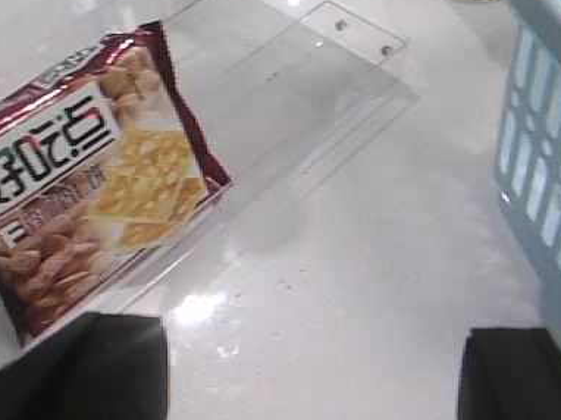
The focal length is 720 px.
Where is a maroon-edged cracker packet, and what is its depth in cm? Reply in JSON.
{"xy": [90, 169], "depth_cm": 37.4}
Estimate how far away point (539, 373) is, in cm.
9.9
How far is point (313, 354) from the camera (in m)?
0.405
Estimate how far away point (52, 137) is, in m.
0.355
